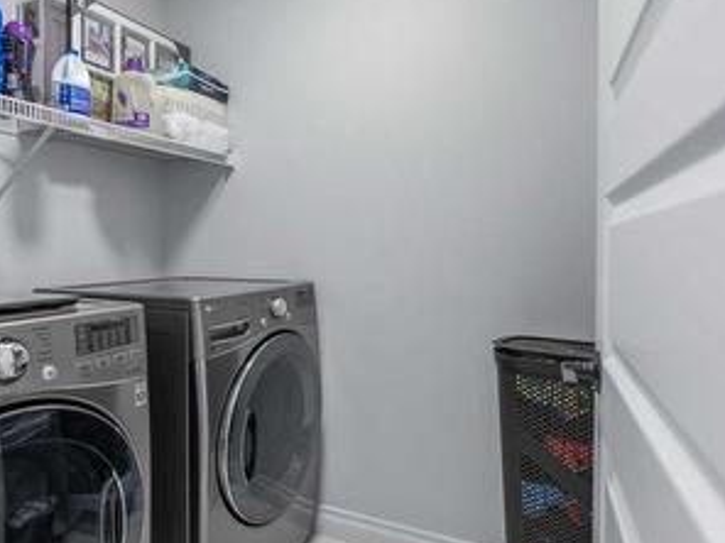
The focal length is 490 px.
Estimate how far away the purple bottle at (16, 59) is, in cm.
140.5
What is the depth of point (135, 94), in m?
1.711
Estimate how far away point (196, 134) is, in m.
1.882
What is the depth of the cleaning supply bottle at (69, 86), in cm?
149.5
